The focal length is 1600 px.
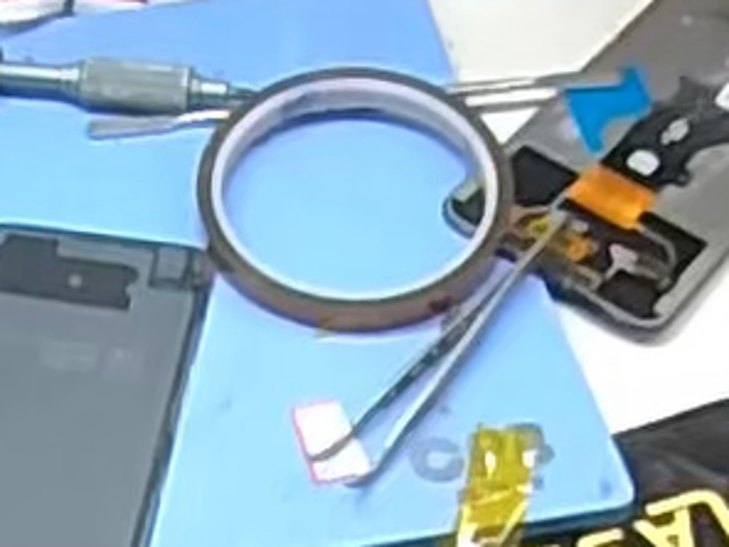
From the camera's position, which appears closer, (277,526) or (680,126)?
(277,526)

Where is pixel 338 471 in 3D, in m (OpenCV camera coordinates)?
(-0.007, 0.052, 0.424)

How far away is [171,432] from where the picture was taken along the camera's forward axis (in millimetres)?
429

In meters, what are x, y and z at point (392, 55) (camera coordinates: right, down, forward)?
(0.009, -0.072, 0.533)

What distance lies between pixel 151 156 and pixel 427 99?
0.087 metres

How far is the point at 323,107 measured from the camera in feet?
1.647

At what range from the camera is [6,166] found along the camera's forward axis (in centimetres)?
49.1

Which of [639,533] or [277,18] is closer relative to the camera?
[639,533]

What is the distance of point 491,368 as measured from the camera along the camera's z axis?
0.447 m

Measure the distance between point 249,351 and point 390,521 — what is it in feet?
0.212

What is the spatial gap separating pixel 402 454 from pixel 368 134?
11.7cm

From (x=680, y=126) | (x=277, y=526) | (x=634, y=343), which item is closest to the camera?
(x=277, y=526)

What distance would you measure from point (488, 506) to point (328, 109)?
5.68 inches

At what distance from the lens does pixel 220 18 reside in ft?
1.783

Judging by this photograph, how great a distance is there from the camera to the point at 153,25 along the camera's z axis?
53.8 centimetres

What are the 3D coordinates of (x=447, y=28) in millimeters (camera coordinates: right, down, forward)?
(27, -83, 546)

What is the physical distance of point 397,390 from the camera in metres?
0.439

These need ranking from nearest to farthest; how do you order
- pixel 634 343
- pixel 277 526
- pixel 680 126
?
pixel 277 526
pixel 634 343
pixel 680 126

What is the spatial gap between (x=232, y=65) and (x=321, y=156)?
0.175ft

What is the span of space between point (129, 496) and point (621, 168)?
7.34 inches

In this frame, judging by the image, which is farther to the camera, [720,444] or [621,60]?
[621,60]

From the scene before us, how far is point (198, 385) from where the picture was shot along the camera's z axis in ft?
1.441

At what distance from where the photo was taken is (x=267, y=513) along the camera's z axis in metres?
0.416
